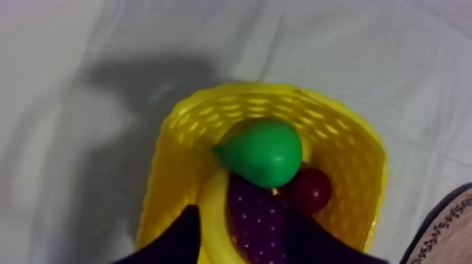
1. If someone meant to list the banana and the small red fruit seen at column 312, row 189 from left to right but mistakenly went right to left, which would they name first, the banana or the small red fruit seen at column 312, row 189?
the small red fruit
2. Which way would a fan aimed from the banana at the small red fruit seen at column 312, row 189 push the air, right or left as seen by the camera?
right
